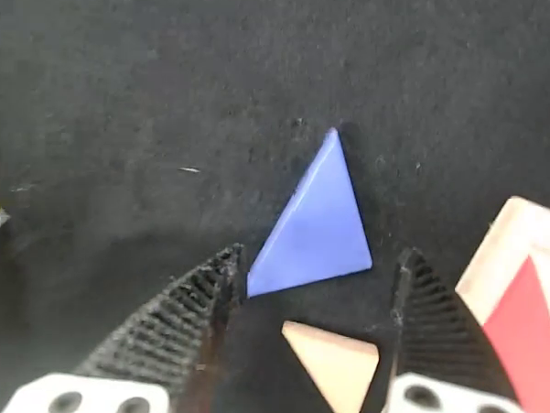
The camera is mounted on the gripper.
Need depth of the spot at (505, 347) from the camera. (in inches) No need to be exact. 6 inches
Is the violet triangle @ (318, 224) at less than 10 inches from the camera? yes
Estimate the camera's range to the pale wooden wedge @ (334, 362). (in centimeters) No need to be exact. 16 centimeters
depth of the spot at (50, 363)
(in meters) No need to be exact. 0.18 meters
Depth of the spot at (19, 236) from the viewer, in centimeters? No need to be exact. 17 centimeters
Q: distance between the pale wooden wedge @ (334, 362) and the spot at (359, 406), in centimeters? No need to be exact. 2 centimeters
